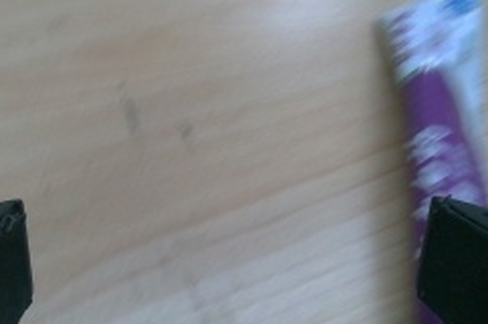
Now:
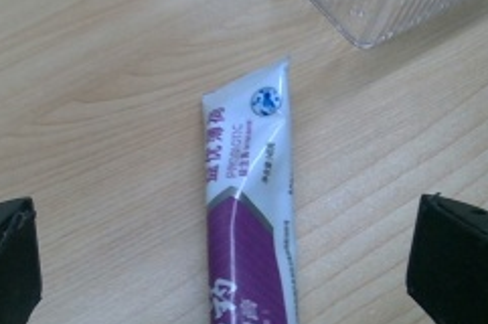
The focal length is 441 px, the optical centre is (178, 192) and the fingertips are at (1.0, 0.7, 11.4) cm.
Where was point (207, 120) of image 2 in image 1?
[390, 26]
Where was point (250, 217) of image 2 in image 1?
[447, 89]
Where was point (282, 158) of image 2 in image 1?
[477, 50]
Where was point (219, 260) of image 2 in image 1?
[419, 118]
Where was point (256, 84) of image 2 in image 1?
out of view
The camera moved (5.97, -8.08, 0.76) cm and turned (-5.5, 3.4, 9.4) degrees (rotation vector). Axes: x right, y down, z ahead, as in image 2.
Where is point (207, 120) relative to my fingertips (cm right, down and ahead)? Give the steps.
Same point in image 1: (390, 26)
Lens distortion: small
With the camera's turn undone = (390, 26) rotated by (5.5, -3.4, -9.4) degrees = (334, -51)
Disparity in y = -51 − 120 = -171 px
Pixels from centre = -51 − 192 = -243 px
Depth = (focal length × move down − pixels from centre × move ahead) ÷ disparity = (441 × (-8.08) − (-243) × 0.76) ÷ (-171) = (-3563.28 − (-184.68)) ÷ (-171) = -3378.6 ÷ (-171) = 19.8 cm
Right of the camera = (x − centre x) × depth ÷ focal length = (207 − 178) × 19.8 ÷ 441 = 1.3 cm
Down from the camera = (y − centre y) × depth ÷ focal length = (120 − 192) × 19.8 ÷ 441 = -3.2 cm
From the fingertips = (right, down, depth) − fingertips = (1.3, -3.2, 19.8) − (1.0, 0.7, 11.4) = (0.3, -3.9, 8.4) cm
Between the fingers? no
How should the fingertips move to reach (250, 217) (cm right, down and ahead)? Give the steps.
Same point in image 1: (447, 89)
Lens distortion: small
With the camera's turn undone = (447, 89) rotated by (5.5, -3.4, -9.4) degrees = (397, 7)
Disparity in y = 7 − 217 = -210 px
Pixels from centre = 7 − 192 = -185 px
Depth = (focal length × move down − pixels from centre × move ahead) ÷ disparity = (441 × (-8.08) − (-185) × 0.76) ÷ (-210) = (-3563.28 − (-140.6)) ÷ (-210) = -3422.68 ÷ (-210) = 16.3 cm
Right of the camera = (x − centre x) × depth ÷ focal length = (250 − 178) × 16.3 ÷ 441 = 2.7 cm
Down from the camera = (y − centre y) × depth ÷ focal length = (217 − 192) × 16.3 ÷ 441 = 0.9 cm
From the fingertips = (right, down, depth) − fingertips = (2.7, 0.9, 16.3) − (1.0, 0.7, 11.4) = (1.7, 0.2, 4.9) cm
Between the fingers? no
